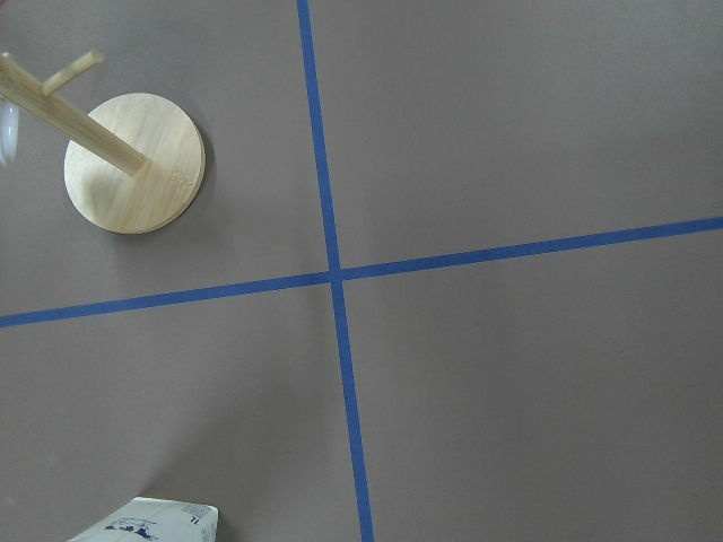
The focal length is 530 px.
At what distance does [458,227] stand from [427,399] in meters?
0.146

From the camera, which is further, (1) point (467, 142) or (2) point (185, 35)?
(2) point (185, 35)

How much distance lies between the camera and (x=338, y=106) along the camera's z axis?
467 mm

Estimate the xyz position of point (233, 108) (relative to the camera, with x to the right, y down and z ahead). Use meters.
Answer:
(-0.116, -0.150, 0.476)

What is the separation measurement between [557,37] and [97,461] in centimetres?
54.1

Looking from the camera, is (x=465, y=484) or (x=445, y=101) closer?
(x=465, y=484)

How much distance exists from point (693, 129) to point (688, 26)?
92 millimetres

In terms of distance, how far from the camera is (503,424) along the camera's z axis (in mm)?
425

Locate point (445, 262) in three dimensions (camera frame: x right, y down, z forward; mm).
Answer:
(71, -10, 444)

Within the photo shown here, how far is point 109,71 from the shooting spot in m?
0.491

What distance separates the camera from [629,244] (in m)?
0.432

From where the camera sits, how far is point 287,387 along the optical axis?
0.443 meters

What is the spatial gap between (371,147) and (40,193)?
30.7 centimetres

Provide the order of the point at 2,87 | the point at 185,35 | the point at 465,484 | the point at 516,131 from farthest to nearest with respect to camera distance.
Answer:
the point at 185,35 → the point at 516,131 → the point at 465,484 → the point at 2,87

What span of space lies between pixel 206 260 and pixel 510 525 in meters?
0.334

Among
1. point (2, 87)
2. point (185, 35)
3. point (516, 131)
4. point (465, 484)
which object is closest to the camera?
point (2, 87)

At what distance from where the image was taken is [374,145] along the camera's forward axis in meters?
0.461

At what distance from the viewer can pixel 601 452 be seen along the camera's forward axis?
0.416m

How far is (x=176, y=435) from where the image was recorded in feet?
1.464

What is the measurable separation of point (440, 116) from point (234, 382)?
29.0 cm

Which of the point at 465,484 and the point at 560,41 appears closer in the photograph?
the point at 465,484

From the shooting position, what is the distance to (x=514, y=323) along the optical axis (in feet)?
1.421

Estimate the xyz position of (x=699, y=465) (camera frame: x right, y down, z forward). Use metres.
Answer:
(0.264, 0.150, 0.409)
